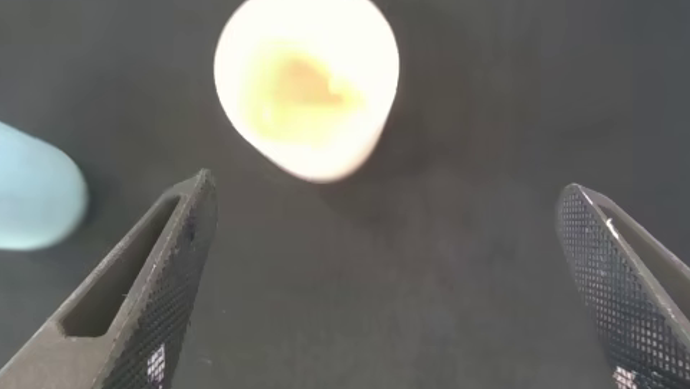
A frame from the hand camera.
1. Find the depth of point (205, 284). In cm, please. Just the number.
28.9
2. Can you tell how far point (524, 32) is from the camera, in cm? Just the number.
30.9
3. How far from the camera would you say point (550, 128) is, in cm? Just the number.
29.6
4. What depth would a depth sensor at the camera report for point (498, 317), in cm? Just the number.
27.5
